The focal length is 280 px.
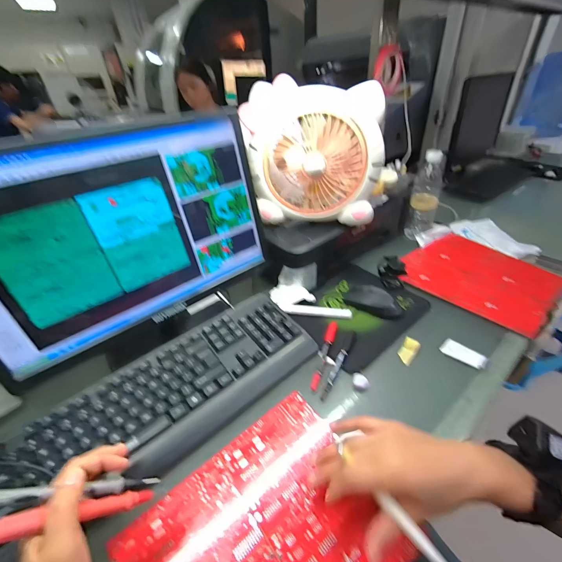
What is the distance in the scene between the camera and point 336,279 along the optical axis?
25.64 inches

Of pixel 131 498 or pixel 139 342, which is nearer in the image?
pixel 131 498

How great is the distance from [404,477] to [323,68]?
239.7 centimetres

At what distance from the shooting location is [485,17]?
1119mm

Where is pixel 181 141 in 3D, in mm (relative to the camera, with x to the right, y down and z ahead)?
(-149, -210, 416)

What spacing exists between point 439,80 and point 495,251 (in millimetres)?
1274

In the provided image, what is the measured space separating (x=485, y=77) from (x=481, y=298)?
107.3 centimetres

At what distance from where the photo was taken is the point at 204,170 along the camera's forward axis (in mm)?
445

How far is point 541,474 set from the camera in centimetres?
26.3

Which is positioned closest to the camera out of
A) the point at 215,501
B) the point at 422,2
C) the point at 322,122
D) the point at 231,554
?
the point at 231,554

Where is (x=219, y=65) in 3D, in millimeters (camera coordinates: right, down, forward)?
(-439, -1540, 1943)

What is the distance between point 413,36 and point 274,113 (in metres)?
1.588

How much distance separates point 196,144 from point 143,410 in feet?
1.280

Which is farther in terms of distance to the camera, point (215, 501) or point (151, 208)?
point (151, 208)

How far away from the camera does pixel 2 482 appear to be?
1.059 ft

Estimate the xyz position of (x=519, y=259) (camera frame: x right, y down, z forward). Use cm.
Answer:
(55.9, -5.2, 64.7)

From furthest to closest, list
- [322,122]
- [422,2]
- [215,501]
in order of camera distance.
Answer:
[422,2] → [322,122] → [215,501]

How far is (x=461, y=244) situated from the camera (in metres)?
0.703

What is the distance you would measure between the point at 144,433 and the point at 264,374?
172mm

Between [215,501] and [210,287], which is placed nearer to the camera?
[215,501]

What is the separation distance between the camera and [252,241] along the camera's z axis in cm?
54.6

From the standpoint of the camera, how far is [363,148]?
49.4cm

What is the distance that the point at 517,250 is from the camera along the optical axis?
658 mm
